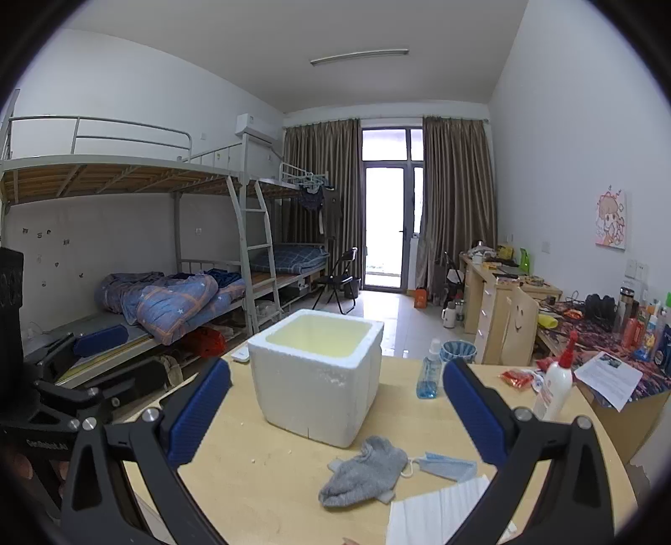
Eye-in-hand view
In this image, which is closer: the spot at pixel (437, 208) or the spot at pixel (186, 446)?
Of the spot at pixel (437, 208) and the spot at pixel (186, 446), the one in front from the camera's view is the spot at pixel (186, 446).
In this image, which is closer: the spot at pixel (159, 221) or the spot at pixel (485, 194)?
Of the spot at pixel (159, 221) and the spot at pixel (485, 194), the one in front from the camera's view is the spot at pixel (159, 221).
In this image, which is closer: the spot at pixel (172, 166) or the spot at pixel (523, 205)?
Of the spot at pixel (172, 166) and the spot at pixel (523, 205), the one in front from the camera's view is the spot at pixel (172, 166).
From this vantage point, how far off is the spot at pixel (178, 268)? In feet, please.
Looking through the camera, the spot at pixel (178, 268) is about 7.8 feet away.
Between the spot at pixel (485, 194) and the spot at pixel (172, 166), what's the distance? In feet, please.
The 3D distance between the spot at pixel (485, 194) and the spot at pixel (172, 166) comes to 11.9 feet.
